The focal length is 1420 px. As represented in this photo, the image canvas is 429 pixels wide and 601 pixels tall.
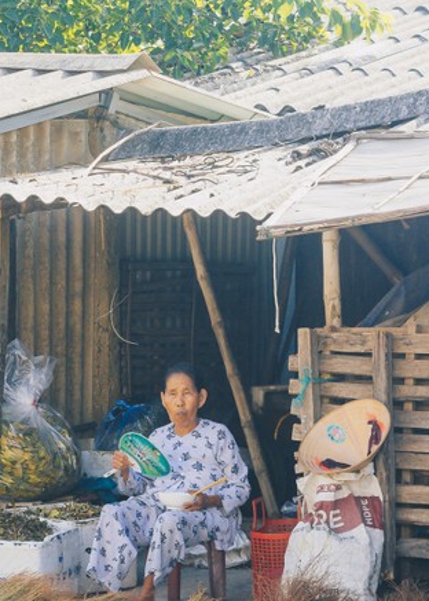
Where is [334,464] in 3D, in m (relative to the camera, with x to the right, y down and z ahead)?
(0.54, 0.74, 6.52)

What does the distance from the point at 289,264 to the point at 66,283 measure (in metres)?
1.59

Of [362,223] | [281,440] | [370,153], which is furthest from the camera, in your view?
[281,440]

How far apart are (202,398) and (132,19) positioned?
6283 mm

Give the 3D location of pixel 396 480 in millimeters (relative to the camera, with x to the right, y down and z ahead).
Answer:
(830, 819, 6605)

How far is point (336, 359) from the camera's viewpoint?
6686 millimetres

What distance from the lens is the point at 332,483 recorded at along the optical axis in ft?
21.4

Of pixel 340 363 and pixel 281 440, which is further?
pixel 281 440

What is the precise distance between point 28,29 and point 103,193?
20.0 feet

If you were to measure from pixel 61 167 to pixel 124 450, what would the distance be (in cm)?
206

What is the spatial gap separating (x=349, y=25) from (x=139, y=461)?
6.28 metres

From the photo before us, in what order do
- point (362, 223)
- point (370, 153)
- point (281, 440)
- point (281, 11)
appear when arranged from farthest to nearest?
point (281, 11) > point (281, 440) > point (370, 153) > point (362, 223)

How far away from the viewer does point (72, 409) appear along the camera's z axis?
894cm

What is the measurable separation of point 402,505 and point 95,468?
7.75 feet

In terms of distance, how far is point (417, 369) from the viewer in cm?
651

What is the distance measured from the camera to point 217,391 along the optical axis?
9925 mm

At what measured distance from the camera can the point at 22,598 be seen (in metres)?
6.46

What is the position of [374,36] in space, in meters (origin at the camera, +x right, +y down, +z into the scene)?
(1.47, -2.41, 12.98)

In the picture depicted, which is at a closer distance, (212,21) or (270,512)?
(270,512)

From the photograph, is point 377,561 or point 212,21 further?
point 212,21

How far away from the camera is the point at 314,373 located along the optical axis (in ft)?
22.0

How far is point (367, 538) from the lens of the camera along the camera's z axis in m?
6.46

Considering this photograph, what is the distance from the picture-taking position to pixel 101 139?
8777 millimetres
